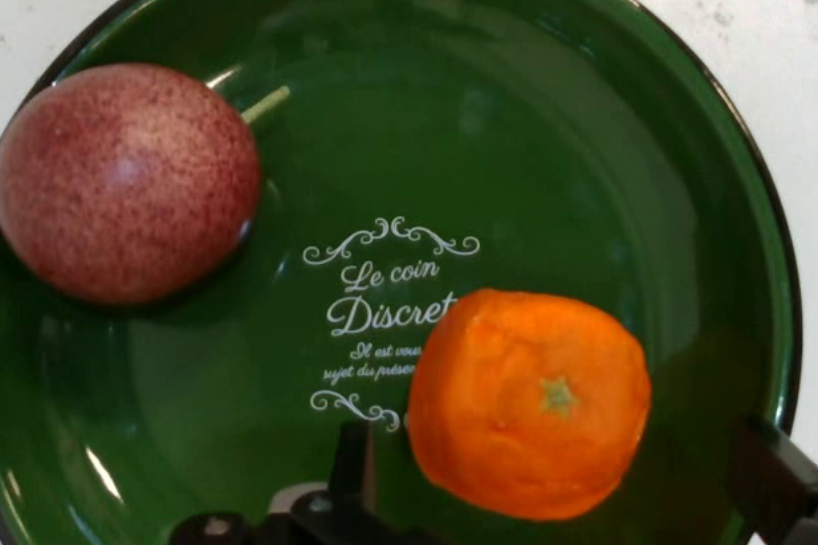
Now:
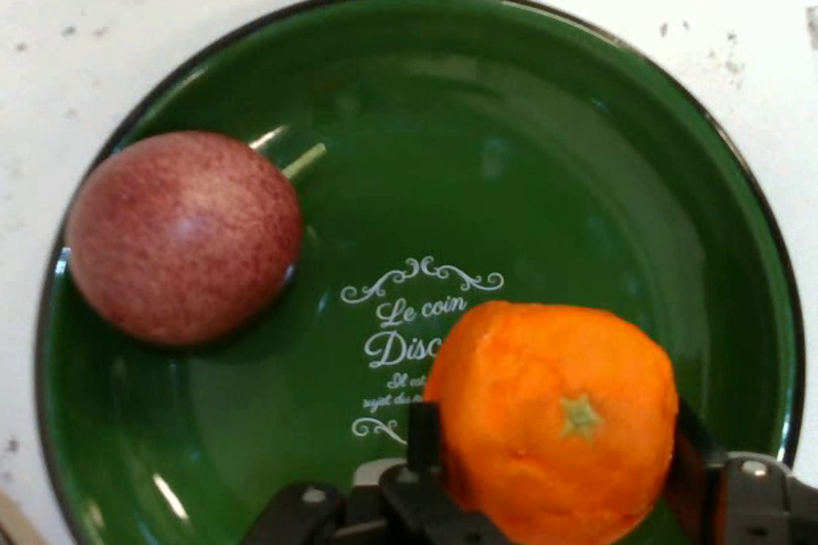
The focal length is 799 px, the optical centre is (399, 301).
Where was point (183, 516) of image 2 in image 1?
[116, 494]
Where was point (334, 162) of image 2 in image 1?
[299, 107]
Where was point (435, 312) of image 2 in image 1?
[405, 277]
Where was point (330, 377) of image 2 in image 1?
[287, 345]
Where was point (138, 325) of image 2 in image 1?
[70, 279]
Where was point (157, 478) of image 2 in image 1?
[87, 450]
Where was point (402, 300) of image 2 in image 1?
[369, 263]
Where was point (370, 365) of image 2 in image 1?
[332, 333]
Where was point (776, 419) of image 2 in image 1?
[767, 403]
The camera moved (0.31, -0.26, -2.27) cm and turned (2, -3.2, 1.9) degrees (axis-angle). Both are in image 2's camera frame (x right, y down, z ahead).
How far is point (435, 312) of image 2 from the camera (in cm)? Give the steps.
In image 1: (405, 277)
Lens distortion: small
With the camera's turn undone = (405, 277) rotated by (-2, 3.2, -1.9) degrees = (449, 304)
Disparity in x = 449 − 435 = 14 px
Pixels from centre = 449 − 399 = 50 px
Depth = (focal length × move right − pixels from centre × move ahead) ÷ disparity = (799 × 0.31 − 50 × (-2.27)) ÷ 14 = (247.69 − (-113.5)) ÷ 14 = 361.19 ÷ 14 = 25.8 cm
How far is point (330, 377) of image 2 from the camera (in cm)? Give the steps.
In image 1: (287, 345)
Lens distortion: small
With the camera's turn undone = (287, 345) rotated by (-2, 3.2, -1.9) degrees = (334, 376)
Disparity in x = 334 − 330 = 4 px, too small to triangulate
Estimated depth ≈ 26.6 cm
